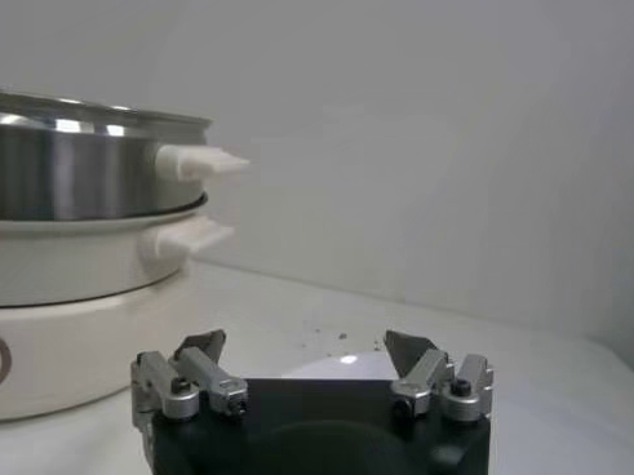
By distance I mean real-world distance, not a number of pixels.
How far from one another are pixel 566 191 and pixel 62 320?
574 mm

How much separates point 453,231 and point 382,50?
10.17 inches

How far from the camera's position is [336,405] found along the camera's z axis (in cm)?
15.2

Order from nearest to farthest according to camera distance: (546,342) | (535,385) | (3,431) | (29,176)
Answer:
(29,176)
(3,431)
(535,385)
(546,342)

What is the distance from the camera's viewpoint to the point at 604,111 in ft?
1.759

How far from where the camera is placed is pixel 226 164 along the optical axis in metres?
0.321

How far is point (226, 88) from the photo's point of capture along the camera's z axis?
0.621 m

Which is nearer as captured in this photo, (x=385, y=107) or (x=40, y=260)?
(x=40, y=260)

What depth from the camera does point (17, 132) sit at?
0.761 feet

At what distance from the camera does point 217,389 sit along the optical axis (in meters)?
0.146

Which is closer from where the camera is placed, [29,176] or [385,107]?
[29,176]

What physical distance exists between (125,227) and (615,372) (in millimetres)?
552

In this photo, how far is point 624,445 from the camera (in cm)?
37.4

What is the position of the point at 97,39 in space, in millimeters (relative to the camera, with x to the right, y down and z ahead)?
(-343, -309, 644)

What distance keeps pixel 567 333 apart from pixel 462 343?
0.588 feet

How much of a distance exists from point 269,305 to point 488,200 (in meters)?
0.320

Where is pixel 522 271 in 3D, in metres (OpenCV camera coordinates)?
(0.273, 0.046, 0.592)

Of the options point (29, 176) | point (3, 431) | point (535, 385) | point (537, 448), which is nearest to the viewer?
point (29, 176)

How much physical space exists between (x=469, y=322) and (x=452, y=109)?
0.926ft

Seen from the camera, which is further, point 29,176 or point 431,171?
point 431,171

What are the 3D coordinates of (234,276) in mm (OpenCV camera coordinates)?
(-125, 59, 635)

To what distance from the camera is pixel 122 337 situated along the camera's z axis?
0.311m

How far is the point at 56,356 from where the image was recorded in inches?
10.88
